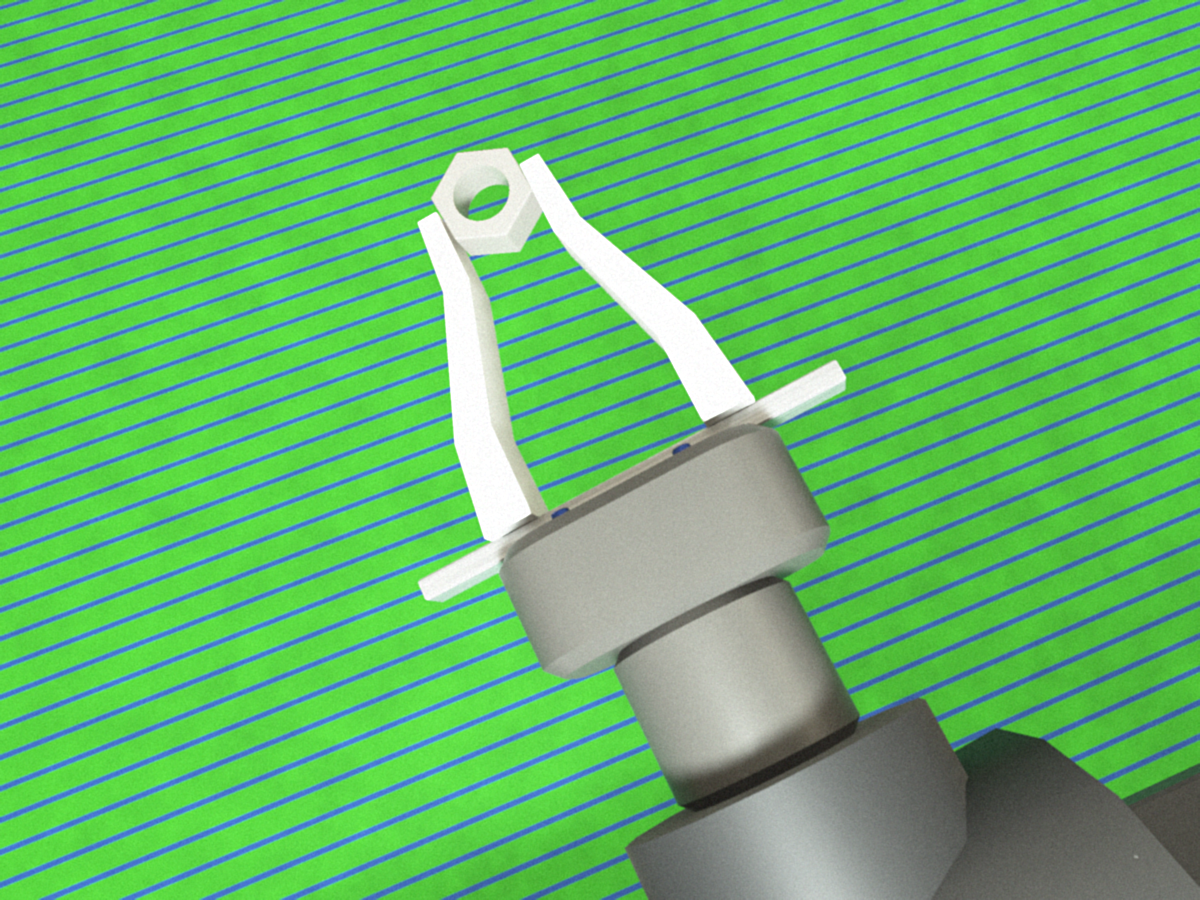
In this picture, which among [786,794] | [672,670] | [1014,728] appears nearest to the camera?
[786,794]

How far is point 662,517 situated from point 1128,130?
4.789 feet

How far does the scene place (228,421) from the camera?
132.8 cm

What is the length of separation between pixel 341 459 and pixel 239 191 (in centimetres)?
39.1

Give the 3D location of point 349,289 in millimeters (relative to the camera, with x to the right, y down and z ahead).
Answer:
(-308, -197, 1388)

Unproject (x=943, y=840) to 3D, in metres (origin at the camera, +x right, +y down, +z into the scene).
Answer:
(0.073, 0.083, 0.241)

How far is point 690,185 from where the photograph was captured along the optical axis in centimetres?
144.6

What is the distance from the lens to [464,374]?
302mm

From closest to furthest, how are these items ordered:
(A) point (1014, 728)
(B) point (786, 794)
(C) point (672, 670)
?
(B) point (786, 794) → (C) point (672, 670) → (A) point (1014, 728)

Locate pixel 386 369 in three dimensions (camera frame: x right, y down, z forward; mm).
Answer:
(-255, -96, 1353)

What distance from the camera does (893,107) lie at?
1.49 metres

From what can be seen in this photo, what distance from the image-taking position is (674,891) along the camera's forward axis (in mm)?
251

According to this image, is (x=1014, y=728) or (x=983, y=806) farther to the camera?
(x=1014, y=728)

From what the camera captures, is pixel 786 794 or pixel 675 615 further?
pixel 675 615

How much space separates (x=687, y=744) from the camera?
0.26 metres

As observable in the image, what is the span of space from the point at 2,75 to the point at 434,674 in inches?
38.79

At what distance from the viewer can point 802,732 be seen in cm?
25.7

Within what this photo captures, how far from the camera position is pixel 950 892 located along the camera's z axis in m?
0.23

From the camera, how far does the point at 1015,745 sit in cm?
26.6

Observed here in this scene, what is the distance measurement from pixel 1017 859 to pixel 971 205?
132.9 cm

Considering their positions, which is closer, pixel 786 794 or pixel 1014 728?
pixel 786 794

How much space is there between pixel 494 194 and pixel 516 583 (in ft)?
3.99

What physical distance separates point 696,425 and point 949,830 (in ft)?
3.61
